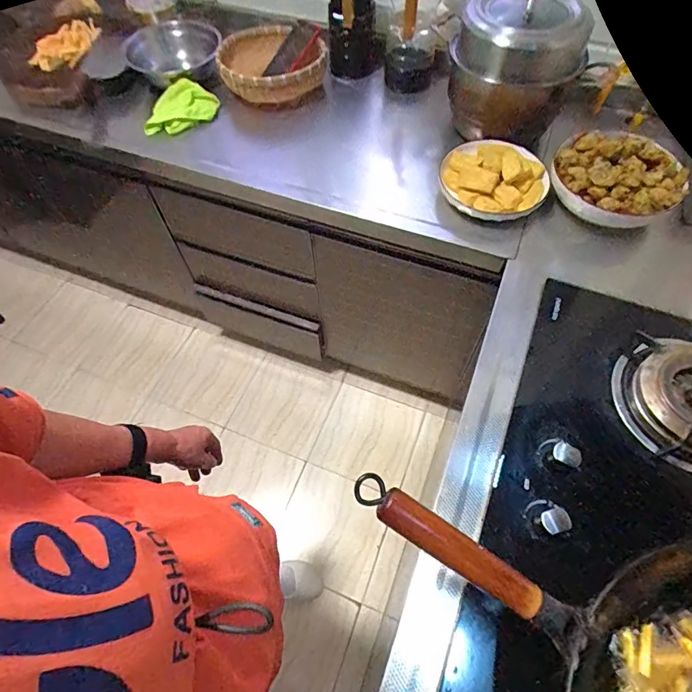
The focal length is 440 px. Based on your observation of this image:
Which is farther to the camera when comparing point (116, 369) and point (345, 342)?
point (116, 369)

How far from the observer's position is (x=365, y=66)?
0.991 meters

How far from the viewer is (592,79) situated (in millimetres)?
821

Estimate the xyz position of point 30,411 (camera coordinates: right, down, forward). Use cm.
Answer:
(-25.4, 5.2, 35.7)

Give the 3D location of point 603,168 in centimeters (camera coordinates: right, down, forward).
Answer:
(44.7, -30.8, 77.0)

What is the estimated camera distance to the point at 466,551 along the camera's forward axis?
1.251ft

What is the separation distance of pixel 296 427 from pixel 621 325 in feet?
3.252

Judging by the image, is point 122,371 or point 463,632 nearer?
point 463,632

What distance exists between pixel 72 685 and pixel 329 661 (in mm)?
1142

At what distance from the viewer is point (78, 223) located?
1.548 meters

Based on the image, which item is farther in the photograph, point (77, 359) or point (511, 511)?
point (77, 359)

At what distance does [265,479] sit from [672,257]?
1.169m

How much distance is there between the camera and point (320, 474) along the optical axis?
1.377m

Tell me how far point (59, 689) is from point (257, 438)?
1.263 metres

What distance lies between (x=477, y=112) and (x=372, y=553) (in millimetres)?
1127

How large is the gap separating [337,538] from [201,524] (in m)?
0.966

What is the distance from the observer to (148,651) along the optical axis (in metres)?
0.237

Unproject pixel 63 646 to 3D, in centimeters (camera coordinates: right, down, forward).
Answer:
(-12.7, 13.5, 19.9)

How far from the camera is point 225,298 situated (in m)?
1.300

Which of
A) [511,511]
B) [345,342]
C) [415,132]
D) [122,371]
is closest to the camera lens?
[511,511]

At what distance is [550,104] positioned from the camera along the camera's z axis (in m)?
0.854

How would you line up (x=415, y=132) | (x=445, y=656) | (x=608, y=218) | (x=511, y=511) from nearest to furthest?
(x=445, y=656), (x=511, y=511), (x=608, y=218), (x=415, y=132)

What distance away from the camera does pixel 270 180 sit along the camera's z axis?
1156 millimetres
